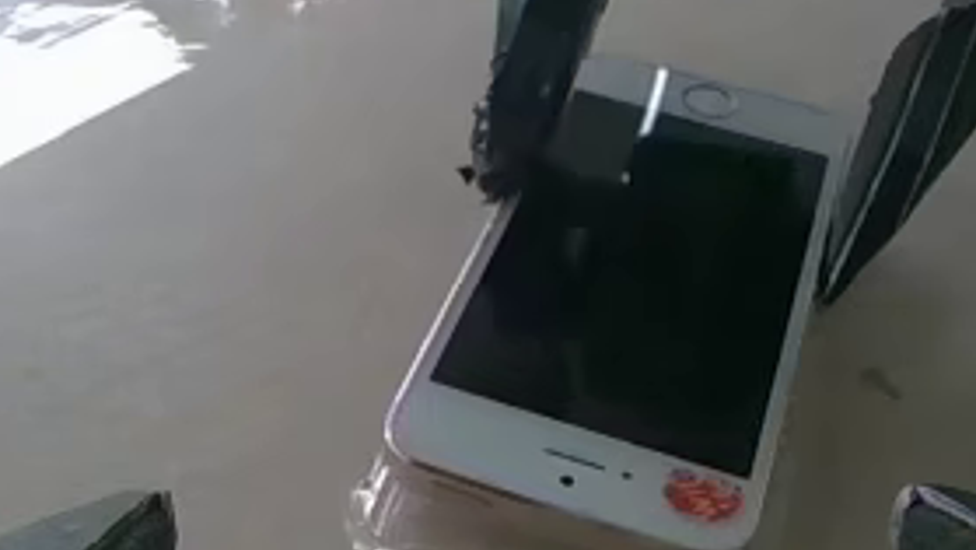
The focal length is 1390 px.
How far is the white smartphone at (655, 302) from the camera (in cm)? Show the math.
True span ≈ 5.7 cm
Endpoints: (480, 243), (798, 350)
Span in pixels = √((798 − 480)² + (350 − 243)²) = 336 px
Depth = focal length × true span / span in pixels = 1390 × 5.7 / 336 = 23.6 cm
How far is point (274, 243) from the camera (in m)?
0.261
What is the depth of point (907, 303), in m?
0.247
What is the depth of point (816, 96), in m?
0.300
